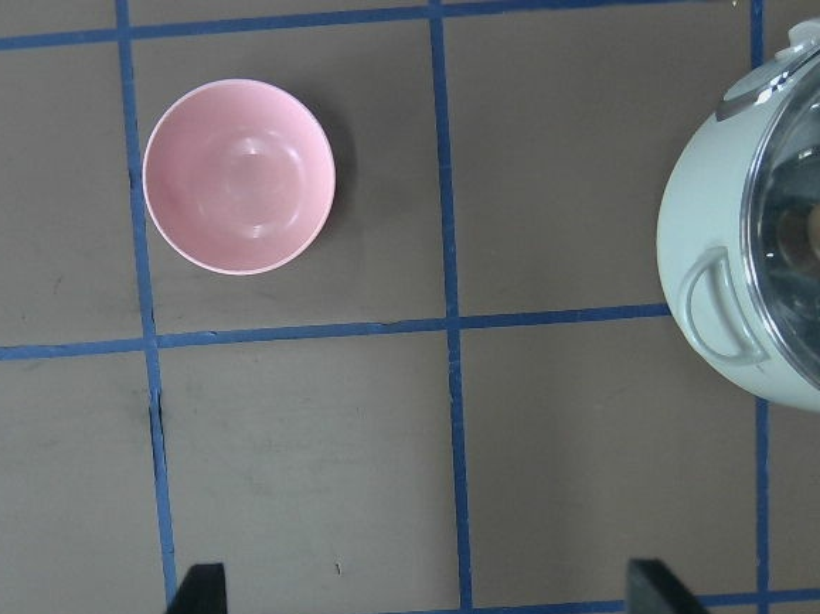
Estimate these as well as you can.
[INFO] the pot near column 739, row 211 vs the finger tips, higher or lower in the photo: higher
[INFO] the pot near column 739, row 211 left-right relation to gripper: right
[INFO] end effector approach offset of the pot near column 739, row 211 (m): 0.229
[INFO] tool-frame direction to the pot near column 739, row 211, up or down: up
